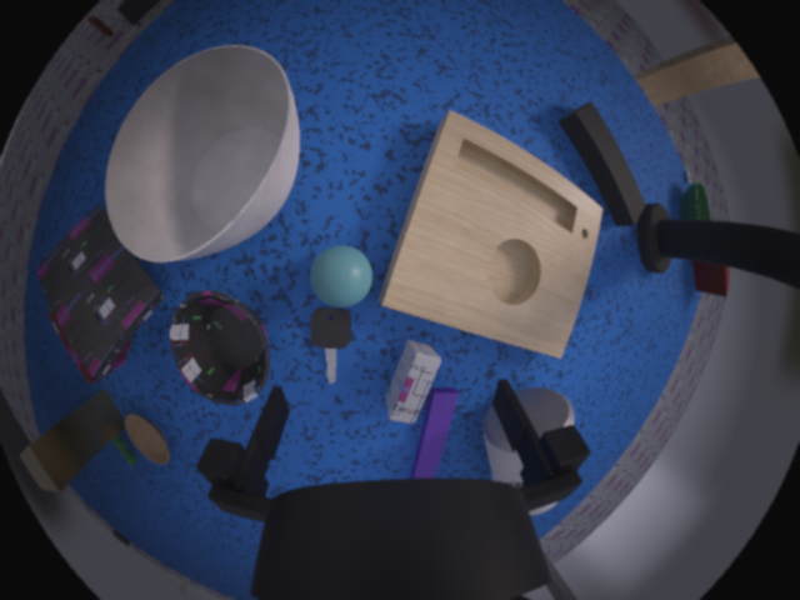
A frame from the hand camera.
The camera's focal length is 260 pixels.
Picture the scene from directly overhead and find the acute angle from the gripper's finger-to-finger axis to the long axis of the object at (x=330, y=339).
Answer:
84 degrees
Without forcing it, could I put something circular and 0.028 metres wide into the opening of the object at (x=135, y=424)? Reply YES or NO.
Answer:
YES
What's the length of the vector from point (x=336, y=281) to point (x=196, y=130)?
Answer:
0.150 metres
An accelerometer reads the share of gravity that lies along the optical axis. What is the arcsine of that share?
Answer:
76 degrees
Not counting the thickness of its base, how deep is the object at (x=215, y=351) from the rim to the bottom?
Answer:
0.030 metres
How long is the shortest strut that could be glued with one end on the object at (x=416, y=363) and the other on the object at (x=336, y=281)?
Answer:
0.046 metres
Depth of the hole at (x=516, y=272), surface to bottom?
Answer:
0.012 metres
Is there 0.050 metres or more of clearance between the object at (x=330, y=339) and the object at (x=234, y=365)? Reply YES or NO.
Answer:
NO
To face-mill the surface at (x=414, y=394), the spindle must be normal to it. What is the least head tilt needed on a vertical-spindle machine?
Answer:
0 degrees
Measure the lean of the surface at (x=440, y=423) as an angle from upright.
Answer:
90 degrees
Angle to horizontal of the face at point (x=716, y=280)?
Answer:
90 degrees
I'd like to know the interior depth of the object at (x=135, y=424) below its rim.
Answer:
0.009 metres
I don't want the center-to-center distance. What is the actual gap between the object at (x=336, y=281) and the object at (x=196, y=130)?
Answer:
0.035 metres
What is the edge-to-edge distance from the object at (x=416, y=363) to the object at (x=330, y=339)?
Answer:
0.038 metres
